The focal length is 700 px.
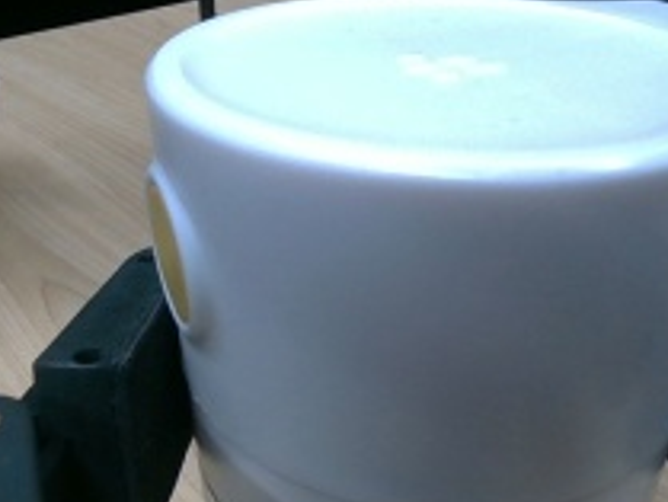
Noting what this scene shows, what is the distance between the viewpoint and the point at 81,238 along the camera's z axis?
0.888 ft

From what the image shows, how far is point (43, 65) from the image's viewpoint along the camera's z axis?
1.380 ft

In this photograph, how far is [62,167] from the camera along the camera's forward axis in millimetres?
317

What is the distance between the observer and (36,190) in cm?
29.9

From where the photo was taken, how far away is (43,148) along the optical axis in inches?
13.07

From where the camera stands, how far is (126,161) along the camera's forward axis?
32.2 cm

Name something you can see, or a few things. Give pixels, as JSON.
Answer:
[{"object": "white-lidded clear glass jar", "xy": [449, 318]}, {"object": "cap", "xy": [449, 270]}]

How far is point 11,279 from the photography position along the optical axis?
246 mm
